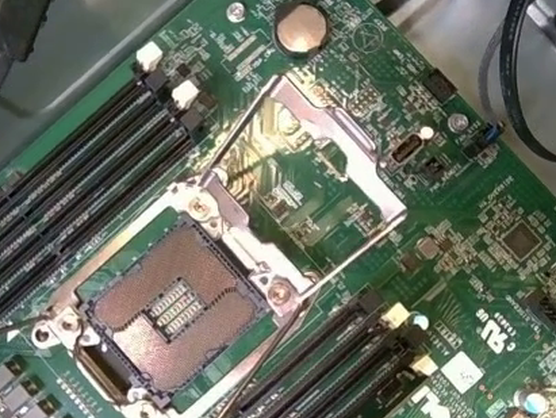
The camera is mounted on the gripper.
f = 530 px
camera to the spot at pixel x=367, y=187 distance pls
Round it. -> about 17 centimeters
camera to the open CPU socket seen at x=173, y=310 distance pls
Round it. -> about 21 centimeters
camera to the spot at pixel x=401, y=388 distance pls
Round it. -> about 18 centimeters
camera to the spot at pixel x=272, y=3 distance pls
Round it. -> about 23 centimeters
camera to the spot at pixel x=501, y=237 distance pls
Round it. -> about 22 centimeters
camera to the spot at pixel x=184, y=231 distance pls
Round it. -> about 21 centimeters
